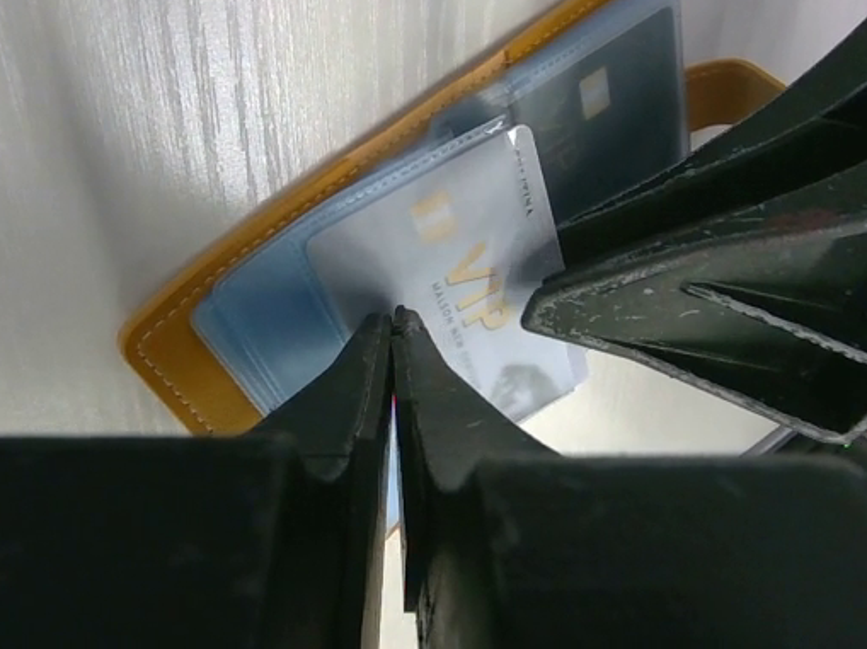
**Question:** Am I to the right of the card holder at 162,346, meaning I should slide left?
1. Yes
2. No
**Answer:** 1

